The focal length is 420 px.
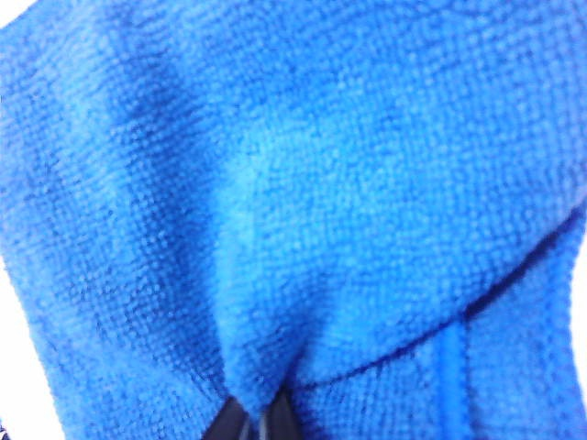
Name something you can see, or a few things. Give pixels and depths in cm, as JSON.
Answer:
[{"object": "rag", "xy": [322, 182], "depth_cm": 8.9}]

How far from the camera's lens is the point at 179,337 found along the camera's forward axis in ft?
0.329

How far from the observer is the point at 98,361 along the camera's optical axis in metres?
0.108

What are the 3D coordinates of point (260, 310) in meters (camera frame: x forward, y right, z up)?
(0.089, -0.008, -0.020)

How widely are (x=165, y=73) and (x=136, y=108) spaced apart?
1.0cm

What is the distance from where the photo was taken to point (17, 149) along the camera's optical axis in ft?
0.342

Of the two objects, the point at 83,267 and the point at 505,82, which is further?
the point at 83,267

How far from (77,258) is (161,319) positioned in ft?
0.086

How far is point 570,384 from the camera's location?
8.3 centimetres

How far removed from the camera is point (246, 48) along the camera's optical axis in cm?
9.2

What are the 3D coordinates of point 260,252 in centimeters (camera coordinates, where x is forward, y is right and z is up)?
(9.0, -0.8, -0.7)

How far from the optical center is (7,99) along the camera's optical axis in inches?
4.02

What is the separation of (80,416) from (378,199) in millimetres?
96

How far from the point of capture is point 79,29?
0.095m

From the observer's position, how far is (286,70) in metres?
0.091

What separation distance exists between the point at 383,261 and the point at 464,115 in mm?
33
